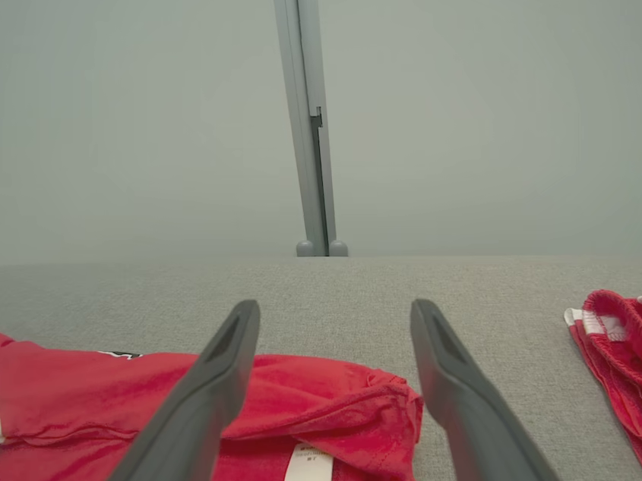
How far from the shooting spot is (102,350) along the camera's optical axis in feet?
1.063

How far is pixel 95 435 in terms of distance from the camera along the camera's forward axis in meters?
0.233

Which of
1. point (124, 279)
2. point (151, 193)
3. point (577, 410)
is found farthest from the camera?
point (151, 193)

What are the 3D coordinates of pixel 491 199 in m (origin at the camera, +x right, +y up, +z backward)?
(0.325, 0.079, -0.716)

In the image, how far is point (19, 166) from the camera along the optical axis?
86.5 centimetres

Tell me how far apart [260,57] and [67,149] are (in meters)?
0.480

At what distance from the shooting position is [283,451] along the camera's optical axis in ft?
0.696

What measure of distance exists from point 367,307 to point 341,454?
0.172 meters

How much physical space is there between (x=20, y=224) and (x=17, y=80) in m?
0.357

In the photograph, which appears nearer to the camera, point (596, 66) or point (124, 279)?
point (124, 279)

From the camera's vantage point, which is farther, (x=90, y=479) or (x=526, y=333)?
(x=526, y=333)

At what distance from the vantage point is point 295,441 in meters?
0.216

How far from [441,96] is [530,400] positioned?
21.73 inches

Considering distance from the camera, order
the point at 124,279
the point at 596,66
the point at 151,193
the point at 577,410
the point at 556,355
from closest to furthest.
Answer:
the point at 577,410, the point at 556,355, the point at 124,279, the point at 596,66, the point at 151,193

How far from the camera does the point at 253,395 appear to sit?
8.69 inches

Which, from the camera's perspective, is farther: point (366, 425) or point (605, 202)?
point (605, 202)

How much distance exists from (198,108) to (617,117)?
74.0 centimetres

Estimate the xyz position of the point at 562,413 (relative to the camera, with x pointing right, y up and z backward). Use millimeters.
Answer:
(157, -112, -228)

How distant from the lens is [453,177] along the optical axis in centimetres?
71.3

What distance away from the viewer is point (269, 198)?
0.800 metres

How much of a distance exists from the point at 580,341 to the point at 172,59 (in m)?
0.761

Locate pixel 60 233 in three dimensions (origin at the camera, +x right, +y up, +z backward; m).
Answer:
(-0.647, 0.018, -0.930)

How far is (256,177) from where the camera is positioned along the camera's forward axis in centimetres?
78.5
